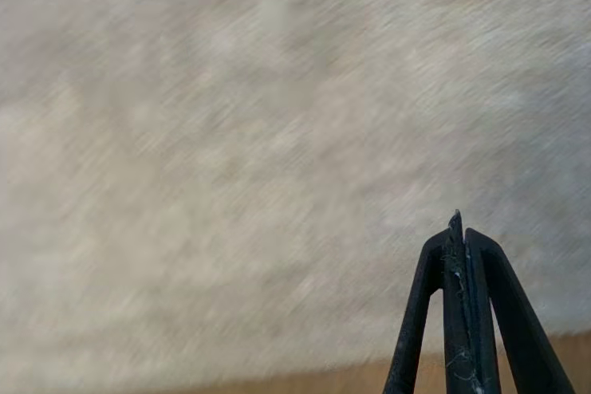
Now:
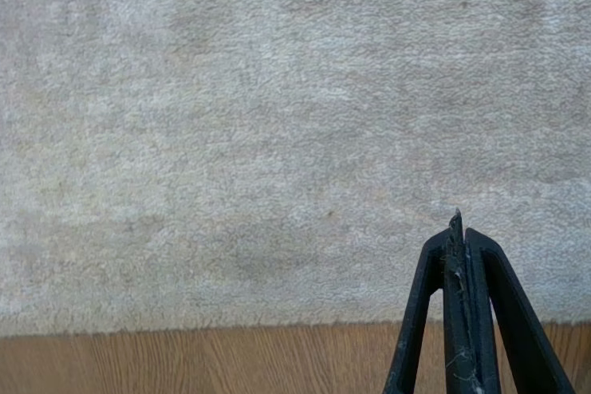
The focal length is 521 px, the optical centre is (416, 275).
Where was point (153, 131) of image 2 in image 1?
[281, 179]
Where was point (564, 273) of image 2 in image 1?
out of view
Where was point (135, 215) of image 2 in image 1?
[274, 267]
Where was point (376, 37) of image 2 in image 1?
[565, 19]
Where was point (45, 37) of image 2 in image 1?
[134, 89]
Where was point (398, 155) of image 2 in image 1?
[587, 165]
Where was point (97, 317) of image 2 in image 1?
[248, 365]
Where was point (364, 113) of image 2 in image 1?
[546, 118]
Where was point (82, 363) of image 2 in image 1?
out of view
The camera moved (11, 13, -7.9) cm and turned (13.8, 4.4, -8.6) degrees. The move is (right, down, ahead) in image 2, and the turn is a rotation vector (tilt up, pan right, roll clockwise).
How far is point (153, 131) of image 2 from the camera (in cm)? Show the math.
In image 1: (281, 179)
Lens distortion: small
With the camera's turn undone = (281, 179) rotated by (-13.8, -4.4, 8.6) degrees = (247, 282)
Disparity in y = 282 - 131 = 151 px
Pixels from centre = 282 - 275 = 7 px
Depth = (focal length * move down - pixels from centre * move ahead) / disparity = (521 * 13 - 7 * (-7.9)) / 151 = (6773 - (-55.3)) / 151 = 6828.3 / 151 = 45.2 cm
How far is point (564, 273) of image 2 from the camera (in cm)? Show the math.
In image 1: out of view, so can't triangulate
Depth by eye: about 47.1 cm
